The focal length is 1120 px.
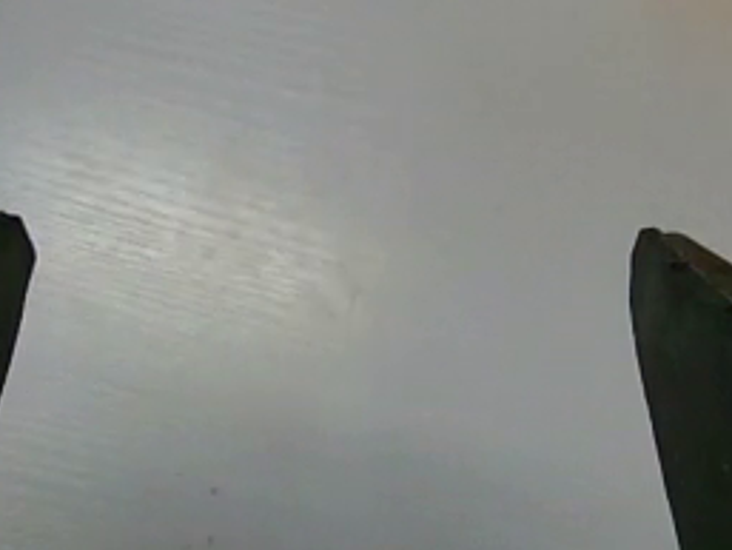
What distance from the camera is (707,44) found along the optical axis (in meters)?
0.398

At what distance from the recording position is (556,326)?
1.266ft

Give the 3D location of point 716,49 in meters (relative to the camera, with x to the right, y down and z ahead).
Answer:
(0.127, -0.082, 0.398)

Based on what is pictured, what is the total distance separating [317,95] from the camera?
38.6 centimetres

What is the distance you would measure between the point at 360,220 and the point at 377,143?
0.090 ft

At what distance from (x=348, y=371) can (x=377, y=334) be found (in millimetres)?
15

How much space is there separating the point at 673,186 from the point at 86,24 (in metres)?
0.213

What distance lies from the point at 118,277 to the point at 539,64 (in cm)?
16.4

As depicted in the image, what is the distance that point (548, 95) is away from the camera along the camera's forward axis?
392mm

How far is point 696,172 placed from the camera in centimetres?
39.4

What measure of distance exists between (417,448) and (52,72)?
17.7cm

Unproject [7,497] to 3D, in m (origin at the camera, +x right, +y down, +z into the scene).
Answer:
(-0.115, 0.070, 0.369)

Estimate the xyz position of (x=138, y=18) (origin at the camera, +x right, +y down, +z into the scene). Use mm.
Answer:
(-80, -90, 384)

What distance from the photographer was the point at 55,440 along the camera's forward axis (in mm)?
371

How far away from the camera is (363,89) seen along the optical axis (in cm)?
38.8

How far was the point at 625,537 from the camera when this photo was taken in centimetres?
38.2

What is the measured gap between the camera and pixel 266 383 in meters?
0.378
